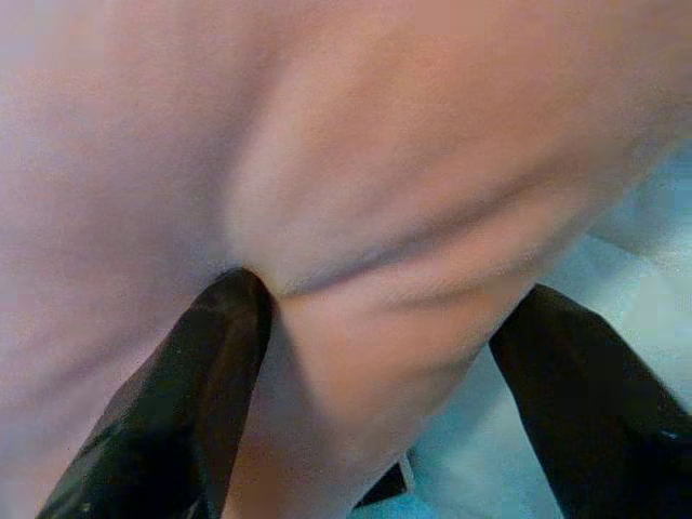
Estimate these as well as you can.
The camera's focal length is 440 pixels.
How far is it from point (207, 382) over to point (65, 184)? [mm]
Around 46mm, point to point.
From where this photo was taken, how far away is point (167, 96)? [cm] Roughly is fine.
Looks like 7cm.
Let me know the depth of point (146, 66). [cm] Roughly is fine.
Depth: 7cm.
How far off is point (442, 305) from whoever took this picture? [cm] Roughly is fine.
It's roughly 8cm from the lens.
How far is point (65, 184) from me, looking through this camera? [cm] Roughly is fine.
I'd estimate 8cm.
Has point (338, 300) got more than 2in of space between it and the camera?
yes
